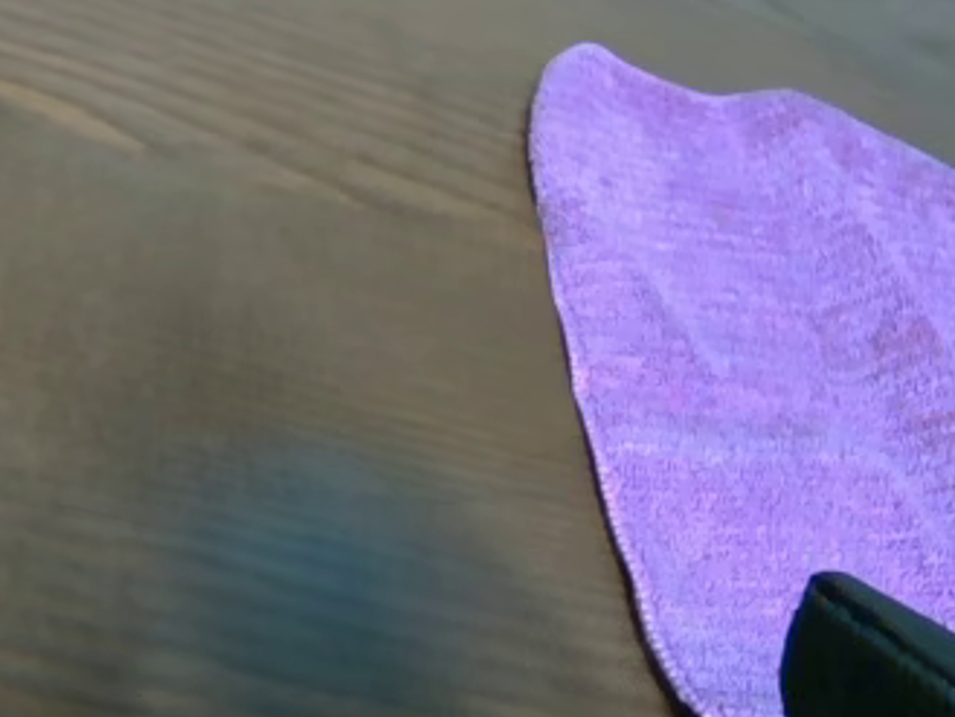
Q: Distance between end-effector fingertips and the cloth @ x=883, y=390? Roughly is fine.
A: Around 31 cm
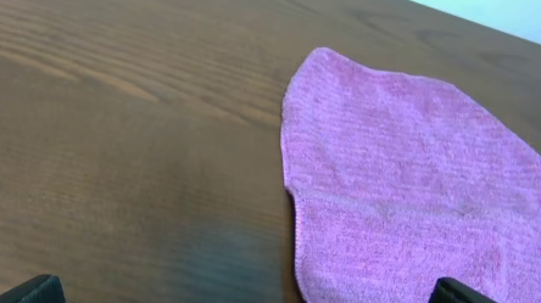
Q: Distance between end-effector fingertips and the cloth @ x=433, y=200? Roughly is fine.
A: Around 27 cm
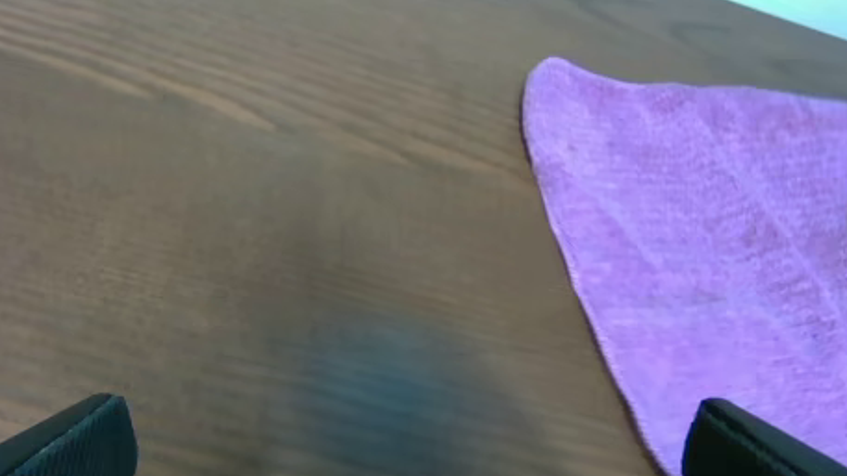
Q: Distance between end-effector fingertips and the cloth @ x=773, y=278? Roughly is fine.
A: Around 33 cm
